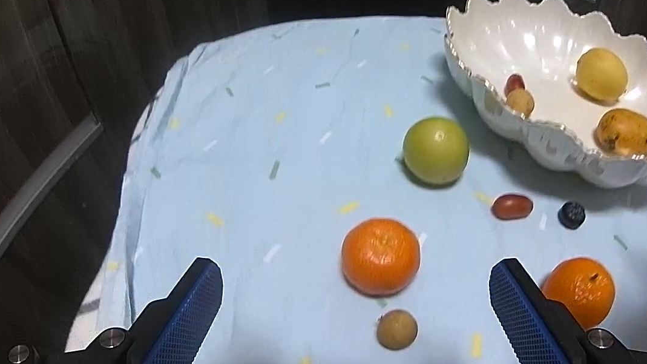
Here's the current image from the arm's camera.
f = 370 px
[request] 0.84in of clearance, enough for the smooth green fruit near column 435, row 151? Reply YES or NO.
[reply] NO.
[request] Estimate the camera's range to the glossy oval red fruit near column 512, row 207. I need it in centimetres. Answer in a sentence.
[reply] The depth of the glossy oval red fruit near column 512, row 207 is 24.6cm.
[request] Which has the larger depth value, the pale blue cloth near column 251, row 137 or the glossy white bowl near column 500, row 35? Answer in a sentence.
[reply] Of the pale blue cloth near column 251, row 137 and the glossy white bowl near column 500, row 35, the more remote from the camera is the glossy white bowl.
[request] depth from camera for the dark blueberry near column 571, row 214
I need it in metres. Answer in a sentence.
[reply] Looking through the camera, the dark blueberry near column 571, row 214 is about 0.240m away.
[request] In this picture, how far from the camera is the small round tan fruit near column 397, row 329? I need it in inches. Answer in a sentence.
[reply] Measured from the camera, the small round tan fruit near column 397, row 329 is 7.1in away.
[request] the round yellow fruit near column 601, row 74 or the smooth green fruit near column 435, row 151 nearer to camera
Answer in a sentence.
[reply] Between the round yellow fruit near column 601, row 74 and the smooth green fruit near column 435, row 151, the one more in the foreground is the smooth green fruit.
